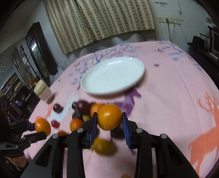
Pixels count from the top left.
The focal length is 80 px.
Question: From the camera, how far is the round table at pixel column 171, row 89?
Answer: 19.6 cm

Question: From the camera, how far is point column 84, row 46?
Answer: 110.7 cm

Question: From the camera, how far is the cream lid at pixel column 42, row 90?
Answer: 31.8 cm

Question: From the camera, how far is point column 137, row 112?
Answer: 19.1 cm

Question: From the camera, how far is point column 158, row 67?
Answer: 28.2 cm

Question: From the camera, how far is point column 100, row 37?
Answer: 84.7 cm

